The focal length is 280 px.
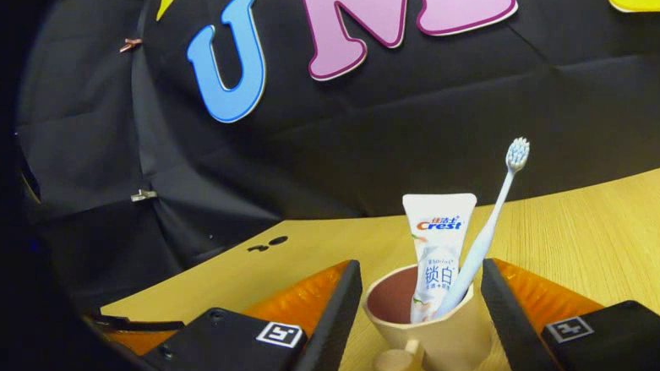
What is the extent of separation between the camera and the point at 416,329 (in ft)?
0.398

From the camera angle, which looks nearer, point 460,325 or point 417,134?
point 460,325

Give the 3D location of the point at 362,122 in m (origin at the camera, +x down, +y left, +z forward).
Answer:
(-0.120, -0.054, 0.449)

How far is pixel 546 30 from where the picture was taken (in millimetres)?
213

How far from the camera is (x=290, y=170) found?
62.9cm

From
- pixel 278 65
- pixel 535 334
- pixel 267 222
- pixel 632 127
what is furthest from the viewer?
pixel 267 222

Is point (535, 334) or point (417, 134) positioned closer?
point (535, 334)

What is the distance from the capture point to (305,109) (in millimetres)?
498

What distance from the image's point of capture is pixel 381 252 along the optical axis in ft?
1.354

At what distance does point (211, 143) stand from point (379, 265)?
59.8 centimetres

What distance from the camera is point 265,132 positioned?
1.945 feet

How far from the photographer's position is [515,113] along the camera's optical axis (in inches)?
11.86

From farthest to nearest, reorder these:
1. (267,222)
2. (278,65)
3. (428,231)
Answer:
1. (267,222)
2. (278,65)
3. (428,231)

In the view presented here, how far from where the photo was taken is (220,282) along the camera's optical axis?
0.502m

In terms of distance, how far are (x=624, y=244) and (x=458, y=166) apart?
29.1 cm

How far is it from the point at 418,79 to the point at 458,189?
22.2 cm

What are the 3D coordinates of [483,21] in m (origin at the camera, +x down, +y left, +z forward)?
(-0.250, -0.192, 0.258)

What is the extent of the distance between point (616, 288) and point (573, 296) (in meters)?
0.146

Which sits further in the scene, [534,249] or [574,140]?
[574,140]

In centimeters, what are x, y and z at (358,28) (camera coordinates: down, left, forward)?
(-27.6, -2.9, 36.1)

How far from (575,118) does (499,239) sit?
0.227 m

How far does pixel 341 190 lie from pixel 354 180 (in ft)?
0.170

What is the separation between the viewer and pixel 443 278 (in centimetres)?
13.4
